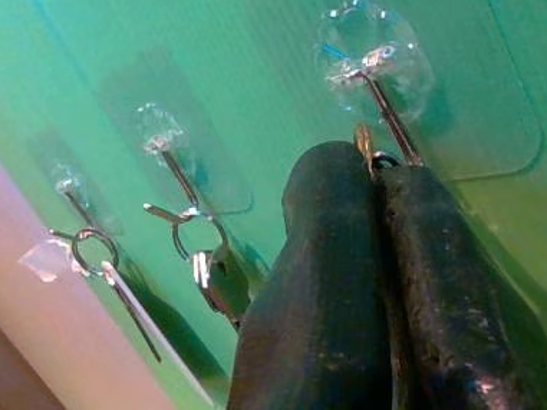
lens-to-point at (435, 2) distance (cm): 9.0
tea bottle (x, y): can't see any tea bottle
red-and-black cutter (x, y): not in view
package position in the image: not in this picture
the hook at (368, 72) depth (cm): 10.9
